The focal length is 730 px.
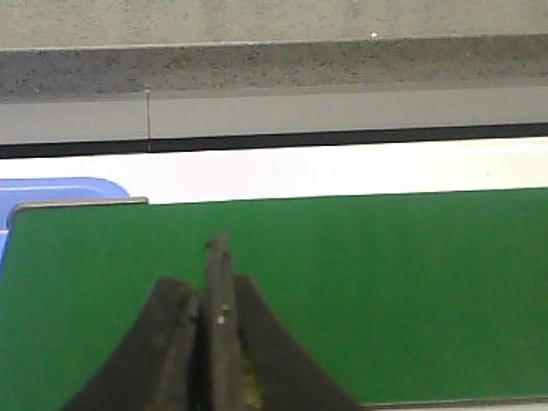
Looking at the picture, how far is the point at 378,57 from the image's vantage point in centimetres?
55.4

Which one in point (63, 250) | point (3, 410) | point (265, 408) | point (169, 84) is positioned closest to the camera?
point (265, 408)

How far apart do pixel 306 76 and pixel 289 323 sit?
26.6 cm

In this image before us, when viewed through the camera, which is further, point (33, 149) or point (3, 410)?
point (33, 149)

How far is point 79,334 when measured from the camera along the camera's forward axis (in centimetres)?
32.4

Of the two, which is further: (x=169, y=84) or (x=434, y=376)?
(x=169, y=84)

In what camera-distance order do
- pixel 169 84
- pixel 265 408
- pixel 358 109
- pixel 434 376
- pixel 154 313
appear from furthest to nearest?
pixel 358 109, pixel 169 84, pixel 434 376, pixel 154 313, pixel 265 408

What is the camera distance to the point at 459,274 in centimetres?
37.4

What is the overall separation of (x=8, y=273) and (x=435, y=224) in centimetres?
22.4

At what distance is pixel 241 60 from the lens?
54.1cm

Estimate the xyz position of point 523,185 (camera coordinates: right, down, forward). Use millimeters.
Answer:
(187, -16, 581)

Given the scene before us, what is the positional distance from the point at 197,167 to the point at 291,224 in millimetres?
185

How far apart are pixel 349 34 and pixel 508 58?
0.12m

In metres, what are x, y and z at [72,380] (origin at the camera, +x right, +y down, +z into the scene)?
(-0.084, 0.072, 0.303)

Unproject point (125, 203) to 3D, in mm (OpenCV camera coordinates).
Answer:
(-83, -1, 406)

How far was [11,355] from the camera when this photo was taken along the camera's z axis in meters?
0.31

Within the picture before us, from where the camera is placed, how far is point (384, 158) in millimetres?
598

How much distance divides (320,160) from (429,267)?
0.22m

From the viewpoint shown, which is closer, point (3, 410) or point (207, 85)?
point (3, 410)

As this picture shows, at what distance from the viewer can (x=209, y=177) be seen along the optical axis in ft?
1.82

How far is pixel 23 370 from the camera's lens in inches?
12.01

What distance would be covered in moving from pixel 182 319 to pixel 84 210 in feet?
1.03

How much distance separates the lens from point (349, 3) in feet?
2.01
